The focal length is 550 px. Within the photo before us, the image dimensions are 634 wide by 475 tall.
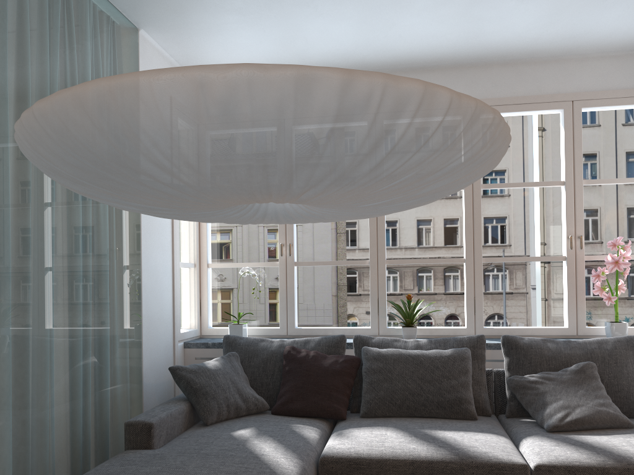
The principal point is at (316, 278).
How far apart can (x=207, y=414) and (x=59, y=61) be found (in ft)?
6.31

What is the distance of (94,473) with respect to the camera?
2.30m

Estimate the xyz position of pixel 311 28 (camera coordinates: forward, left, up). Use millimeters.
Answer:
(3372, 32, 1540)

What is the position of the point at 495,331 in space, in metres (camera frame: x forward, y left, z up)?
(3.91, -1.27, -0.38)

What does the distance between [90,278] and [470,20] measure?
2.64 m

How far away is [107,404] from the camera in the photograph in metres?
2.93

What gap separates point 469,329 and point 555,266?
5062 cm

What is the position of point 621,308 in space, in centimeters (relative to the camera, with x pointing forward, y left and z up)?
(4699, -2617, -260)

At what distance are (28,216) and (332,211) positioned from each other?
1391 mm

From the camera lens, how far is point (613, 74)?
380cm

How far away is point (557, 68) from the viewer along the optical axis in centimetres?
386

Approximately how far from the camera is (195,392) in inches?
122

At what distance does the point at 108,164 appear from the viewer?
51.3 inches

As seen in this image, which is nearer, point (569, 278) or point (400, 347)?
point (400, 347)

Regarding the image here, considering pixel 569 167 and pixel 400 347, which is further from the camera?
pixel 569 167

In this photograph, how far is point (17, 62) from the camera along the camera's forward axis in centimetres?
228

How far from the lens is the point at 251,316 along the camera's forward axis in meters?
62.9

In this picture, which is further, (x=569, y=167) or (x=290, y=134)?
(x=569, y=167)

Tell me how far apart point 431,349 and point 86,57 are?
2.52 metres

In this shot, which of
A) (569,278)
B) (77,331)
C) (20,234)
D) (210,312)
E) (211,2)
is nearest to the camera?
(20,234)

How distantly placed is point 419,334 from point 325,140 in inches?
118

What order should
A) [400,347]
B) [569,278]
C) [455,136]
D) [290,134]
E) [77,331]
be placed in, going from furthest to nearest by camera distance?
[569,278] > [400,347] > [77,331] > [455,136] > [290,134]

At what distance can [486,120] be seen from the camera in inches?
51.8
